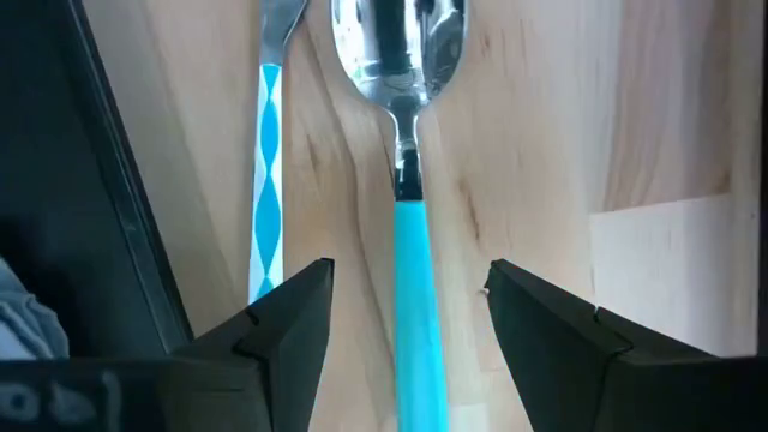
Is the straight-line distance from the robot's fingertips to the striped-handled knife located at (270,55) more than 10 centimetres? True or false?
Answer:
False.
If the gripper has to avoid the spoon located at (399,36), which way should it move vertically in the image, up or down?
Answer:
Down.
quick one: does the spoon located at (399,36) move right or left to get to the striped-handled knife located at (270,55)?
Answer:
Left.
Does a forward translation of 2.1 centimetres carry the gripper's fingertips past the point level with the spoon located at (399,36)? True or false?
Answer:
False.
